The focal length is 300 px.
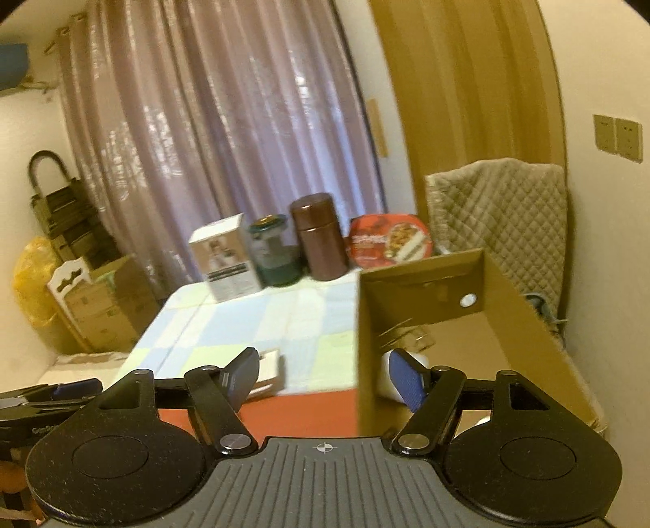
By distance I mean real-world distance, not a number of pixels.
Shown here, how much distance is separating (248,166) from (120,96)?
3.204ft

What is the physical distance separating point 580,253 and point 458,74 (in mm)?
612

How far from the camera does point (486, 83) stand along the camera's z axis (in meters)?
0.556

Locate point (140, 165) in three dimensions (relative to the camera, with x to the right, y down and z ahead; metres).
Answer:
(-1.086, -0.687, 1.478)

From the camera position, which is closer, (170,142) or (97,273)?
(97,273)

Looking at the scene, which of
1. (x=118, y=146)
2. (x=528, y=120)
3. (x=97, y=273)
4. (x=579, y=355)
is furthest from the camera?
(x=118, y=146)

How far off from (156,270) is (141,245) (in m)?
0.202

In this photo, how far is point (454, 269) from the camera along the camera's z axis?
45.0cm

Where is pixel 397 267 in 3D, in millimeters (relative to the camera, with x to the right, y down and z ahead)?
(113, -21, 460)

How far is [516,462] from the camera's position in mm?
44

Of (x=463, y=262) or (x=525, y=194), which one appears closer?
(x=463, y=262)

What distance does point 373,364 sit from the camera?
0.409 meters

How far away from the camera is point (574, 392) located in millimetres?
195

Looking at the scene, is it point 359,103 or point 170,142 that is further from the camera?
point 170,142

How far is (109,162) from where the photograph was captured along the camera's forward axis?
1.471 meters

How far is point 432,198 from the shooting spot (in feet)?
2.196

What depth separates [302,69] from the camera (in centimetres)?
120.5

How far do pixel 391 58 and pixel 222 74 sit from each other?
3.622 feet

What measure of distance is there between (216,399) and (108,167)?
6.883ft

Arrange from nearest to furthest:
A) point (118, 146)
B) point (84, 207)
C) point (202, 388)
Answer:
point (202, 388) < point (118, 146) < point (84, 207)

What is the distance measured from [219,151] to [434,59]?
121.1 centimetres

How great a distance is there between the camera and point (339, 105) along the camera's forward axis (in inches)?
52.79

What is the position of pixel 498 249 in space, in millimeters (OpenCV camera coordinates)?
(457, -81, 698)
